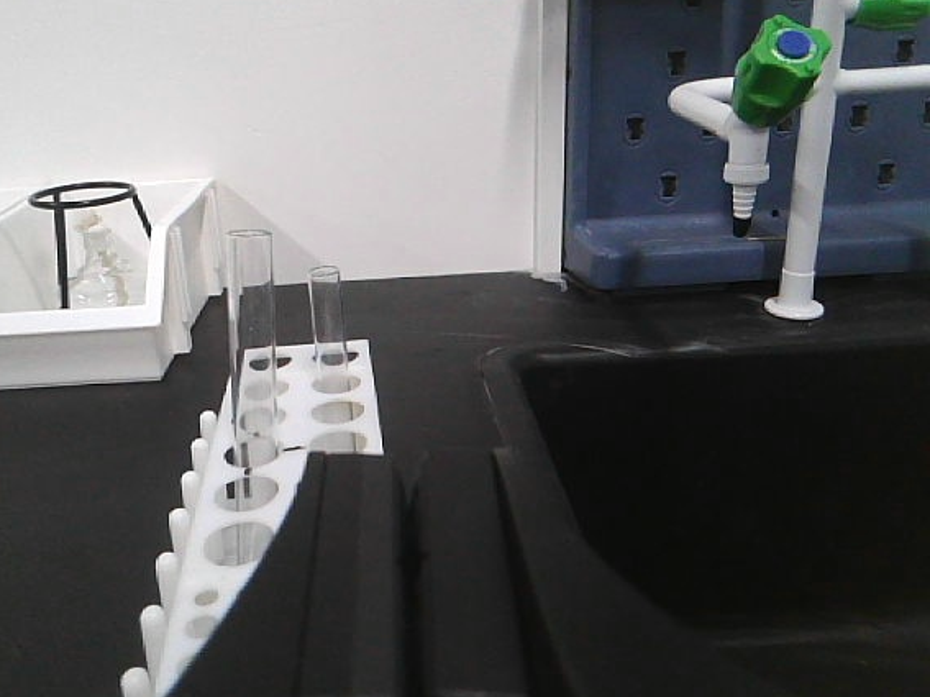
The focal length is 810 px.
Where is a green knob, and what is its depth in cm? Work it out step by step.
Location: (778, 72)
Opposite edges: (744, 54), (808, 91)
Size in pixels = √((808 − 744)² + (91 − 54)²) = 74 px
Actual size ≈ 3.8 cm
Distance from the camera = focal length × actual size / size in pixels = 810 × 3.8 / 74 = 41.6 cm
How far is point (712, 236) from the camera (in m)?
0.735
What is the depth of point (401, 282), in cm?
80.4
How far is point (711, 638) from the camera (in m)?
0.671
